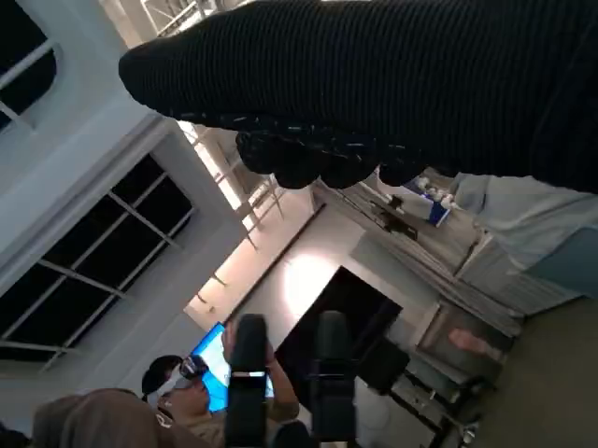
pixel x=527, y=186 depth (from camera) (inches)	38
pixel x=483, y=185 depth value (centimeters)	110
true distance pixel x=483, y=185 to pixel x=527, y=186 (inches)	6
